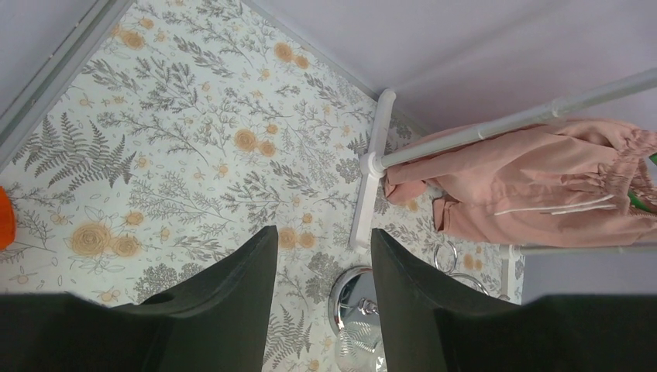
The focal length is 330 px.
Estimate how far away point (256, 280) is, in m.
0.104
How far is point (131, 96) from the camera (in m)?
0.489
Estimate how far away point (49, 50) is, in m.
0.443
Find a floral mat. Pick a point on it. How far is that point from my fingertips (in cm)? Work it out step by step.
Where the fingertips would meet: pixel (325, 231), depth ≈ 14.9 cm
Floral mat: pixel (155, 155), depth ≈ 49.3 cm
Ahead = object depth - fingertip depth = 49.3 - 14.9 = 34.4 cm
Right of the fingertips ≈ -25.8 cm
Down from the fingertips ≈ -6.9 cm
Straight-line distance = √(ahead² + right² + down²) = √(34.4² + (-25.8)² + (-6.9)²) = 43.6 cm
